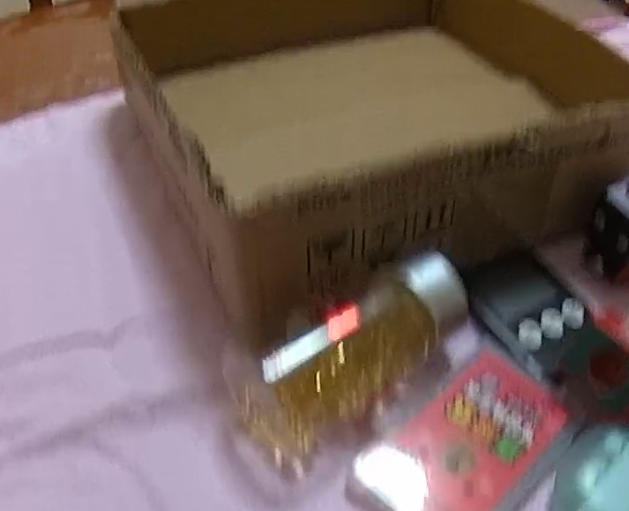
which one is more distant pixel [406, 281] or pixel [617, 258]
Pixel [617, 258].
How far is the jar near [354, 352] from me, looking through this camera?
23.7 cm.
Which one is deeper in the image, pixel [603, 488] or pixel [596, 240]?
Pixel [596, 240].
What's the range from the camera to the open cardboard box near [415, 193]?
25.8 cm.
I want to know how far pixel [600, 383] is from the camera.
23.2 cm.
